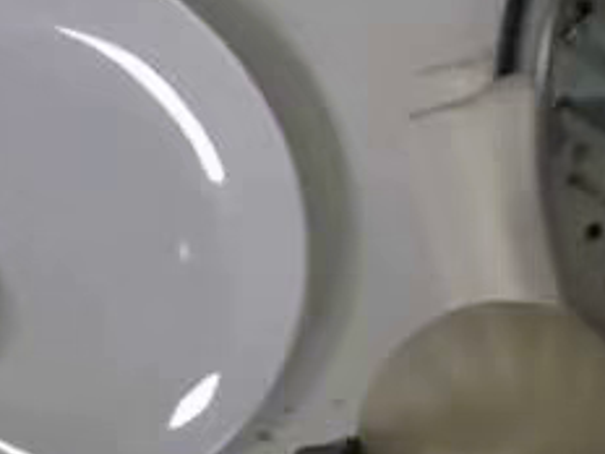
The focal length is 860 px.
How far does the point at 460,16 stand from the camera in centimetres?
45.9

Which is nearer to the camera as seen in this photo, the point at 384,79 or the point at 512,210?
the point at 512,210

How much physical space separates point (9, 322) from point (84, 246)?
63 millimetres

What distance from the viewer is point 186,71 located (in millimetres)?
458

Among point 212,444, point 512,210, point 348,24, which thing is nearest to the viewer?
point 512,210

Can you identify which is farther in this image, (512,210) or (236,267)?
(236,267)

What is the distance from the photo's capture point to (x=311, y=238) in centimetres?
49.4

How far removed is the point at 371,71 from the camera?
1.538 ft

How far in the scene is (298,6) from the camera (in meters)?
0.463

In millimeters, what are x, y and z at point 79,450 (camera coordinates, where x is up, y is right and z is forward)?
(-130, -127, 525)

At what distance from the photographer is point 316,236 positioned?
49.3cm

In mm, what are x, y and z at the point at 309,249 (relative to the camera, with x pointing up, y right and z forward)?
(-12, 5, 469)

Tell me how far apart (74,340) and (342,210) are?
169 mm

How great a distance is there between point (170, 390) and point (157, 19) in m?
0.207

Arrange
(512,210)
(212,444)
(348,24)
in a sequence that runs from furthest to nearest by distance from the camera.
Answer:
(212,444) > (348,24) > (512,210)

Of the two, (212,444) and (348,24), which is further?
(212,444)

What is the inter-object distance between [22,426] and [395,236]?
242 millimetres

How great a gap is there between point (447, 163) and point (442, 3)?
20.5cm

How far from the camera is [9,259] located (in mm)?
502

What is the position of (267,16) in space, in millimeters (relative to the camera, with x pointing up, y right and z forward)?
(110, -16, 465)

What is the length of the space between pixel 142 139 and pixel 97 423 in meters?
0.170

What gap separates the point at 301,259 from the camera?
1.541ft

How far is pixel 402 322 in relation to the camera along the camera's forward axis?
50.2 centimetres
